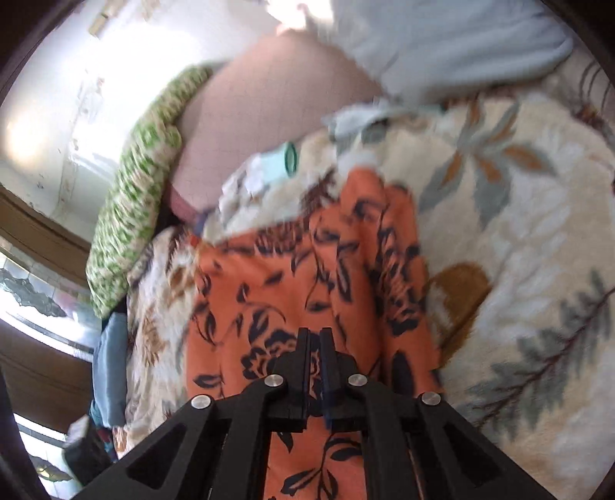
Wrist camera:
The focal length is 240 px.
What is the true 3D distance from the spot at (123, 252) to the orange garment at (308, 269)? Reply in plain English.
=> Between the spot at (123, 252) and the orange garment at (308, 269), the distance is 513 millimeters.
Measure how far the spot at (458, 195) and the spot at (189, 267) are from each other. Reply in plain English.
=> Measured in 3D, the distance from the spot at (458, 195) to the spot at (189, 267) is 424 millimeters.
distance from camera to the orange garment at (308, 269)? Reply in plain English.
=> The distance from the camera to the orange garment at (308, 269) is 183 millimeters.
Estimate how far from the lens the spot at (123, 252) is. Reply in plain English.
=> From where the picture was taken, the spot at (123, 252) is about 430 millimeters away.
